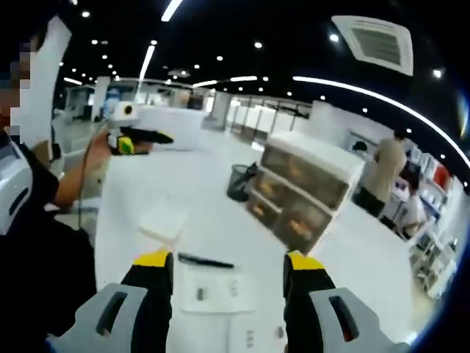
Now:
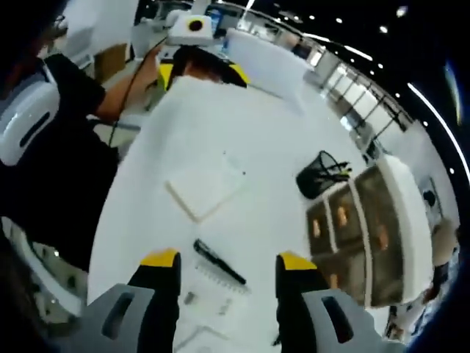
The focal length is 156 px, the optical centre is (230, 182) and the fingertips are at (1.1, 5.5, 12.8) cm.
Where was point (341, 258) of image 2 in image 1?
[287, 211]
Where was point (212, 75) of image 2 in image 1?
[146, 144]
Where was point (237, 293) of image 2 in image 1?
[232, 274]
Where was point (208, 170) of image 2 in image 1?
[163, 209]
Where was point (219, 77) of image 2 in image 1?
[153, 144]
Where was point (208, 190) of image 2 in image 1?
[170, 221]
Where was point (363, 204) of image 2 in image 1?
[276, 172]
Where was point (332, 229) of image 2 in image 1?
[269, 202]
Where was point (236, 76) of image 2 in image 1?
[166, 138]
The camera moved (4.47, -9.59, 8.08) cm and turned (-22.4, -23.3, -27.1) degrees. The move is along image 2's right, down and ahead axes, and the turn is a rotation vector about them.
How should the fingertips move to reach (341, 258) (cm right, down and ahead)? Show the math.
In image 1: (287, 211)
Lens distortion: too large to triangulate
Depth by eye ≈ 19.1 cm
Right of the camera ≈ 18.6 cm
Down from the camera ≈ 12.8 cm
Offset = (right, down, depth) - fingertips = (18.6, 12.8, 19.1) - (1.1, 5.5, 12.8) = (17.5, 7.3, 6.3) cm
Between the fingers? no
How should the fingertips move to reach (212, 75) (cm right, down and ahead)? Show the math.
In image 1: (146, 144)
Lens distortion: too large to triangulate
Depth by eye ≈ 21.3 cm
Right of the camera ≈ -3.0 cm
Down from the camera ≈ -17.7 cm
Offset = (right, down, depth) - fingertips = (-3.0, -17.7, 21.3) - (1.1, 5.5, 12.8) = (-4.1, -23.2, 8.5) cm
Between the fingers? no
